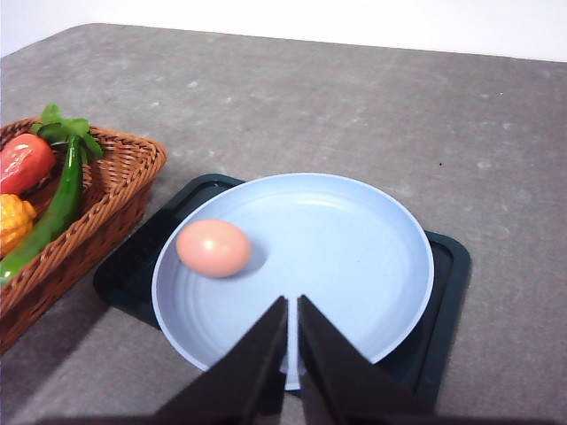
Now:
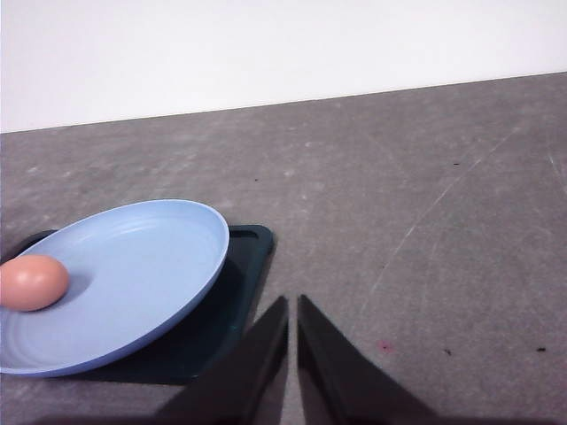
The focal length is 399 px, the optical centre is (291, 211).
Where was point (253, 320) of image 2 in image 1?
[447, 375]
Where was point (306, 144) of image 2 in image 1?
[505, 126]
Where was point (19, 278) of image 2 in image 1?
[205, 244]
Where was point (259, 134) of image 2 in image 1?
[441, 95]
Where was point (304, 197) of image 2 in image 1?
[505, 207]
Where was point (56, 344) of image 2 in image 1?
[236, 327]
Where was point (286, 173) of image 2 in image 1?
[480, 165]
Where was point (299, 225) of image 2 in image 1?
[499, 249]
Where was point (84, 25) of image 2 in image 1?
out of view
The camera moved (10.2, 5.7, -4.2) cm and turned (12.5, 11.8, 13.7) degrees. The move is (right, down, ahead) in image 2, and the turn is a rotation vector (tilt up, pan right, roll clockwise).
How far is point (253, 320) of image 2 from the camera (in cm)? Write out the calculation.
Same point in image 1: (447, 375)
Lens distortion: small
Corrected for the turn = (447, 375) rotated by (-12.5, -11.8, -13.7) degrees = (415, 436)
Disparity in x = 415 - 253 = 162 px
Pixels from centre = 415 - 291 = 124 px
Depth = (focal length * move right - pixels from centre * move ahead) / disparity = (399 * 10.2 - 124 * (-4.2)) / 162 = (4069.8 - (-520.8)) / 162 = 4590.6 / 162 = 28.3 cm
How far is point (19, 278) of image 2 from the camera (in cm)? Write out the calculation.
Same point in image 1: (205, 244)
Lens distortion: small
Corrected for the turn = (205, 244) rotated by (-12.5, -11.8, -13.7) degrees = (130, 373)
Disparity in x = 130 - 19 = 111 px
Pixels from centre = 130 - 291 = -161 px
Depth = (focal length * move right - pixels from centre * move ahead) / disparity = (399 * 10.2 - (-161) * (-4.2)) / 111 = (4069.8 - 676.2) / 111 = 3393.6 / 111 = 30.6 cm
